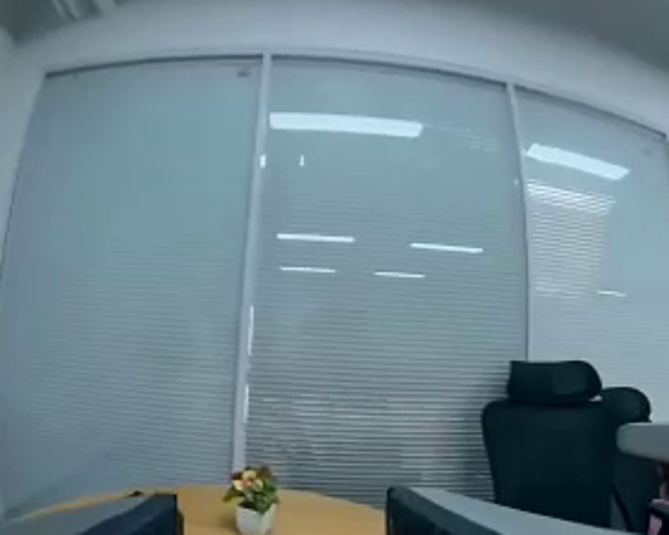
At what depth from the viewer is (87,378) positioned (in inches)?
45.75

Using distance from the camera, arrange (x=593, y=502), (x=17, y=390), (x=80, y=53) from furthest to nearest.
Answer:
(x=80, y=53), (x=17, y=390), (x=593, y=502)

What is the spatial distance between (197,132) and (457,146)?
1.096 metres

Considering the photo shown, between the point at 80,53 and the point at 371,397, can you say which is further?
the point at 80,53

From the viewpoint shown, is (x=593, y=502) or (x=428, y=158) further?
(x=428, y=158)

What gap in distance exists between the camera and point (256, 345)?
126.0 cm

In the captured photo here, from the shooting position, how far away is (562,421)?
111.6cm

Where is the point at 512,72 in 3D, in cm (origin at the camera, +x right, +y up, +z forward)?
(89.5, 97.7, 165.8)

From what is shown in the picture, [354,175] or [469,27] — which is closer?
[354,175]

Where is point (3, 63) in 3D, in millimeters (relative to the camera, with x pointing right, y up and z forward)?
(-1689, 1149, 1341)

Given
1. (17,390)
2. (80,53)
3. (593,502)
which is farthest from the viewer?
(80,53)

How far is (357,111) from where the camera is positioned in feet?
4.935

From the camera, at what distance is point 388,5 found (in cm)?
166.6

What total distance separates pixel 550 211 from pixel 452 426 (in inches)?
39.70

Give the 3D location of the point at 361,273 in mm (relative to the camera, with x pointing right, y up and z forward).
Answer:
(103, -21, 1354)

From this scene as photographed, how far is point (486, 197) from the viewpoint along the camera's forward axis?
147.8 centimetres

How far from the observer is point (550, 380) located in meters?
1.203

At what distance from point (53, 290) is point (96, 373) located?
0.403 m

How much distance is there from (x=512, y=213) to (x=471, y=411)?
82.5cm

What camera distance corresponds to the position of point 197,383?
47.58 inches

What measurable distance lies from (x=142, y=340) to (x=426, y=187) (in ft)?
4.147

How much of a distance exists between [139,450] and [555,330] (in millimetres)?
1721

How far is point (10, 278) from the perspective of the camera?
120.6 cm
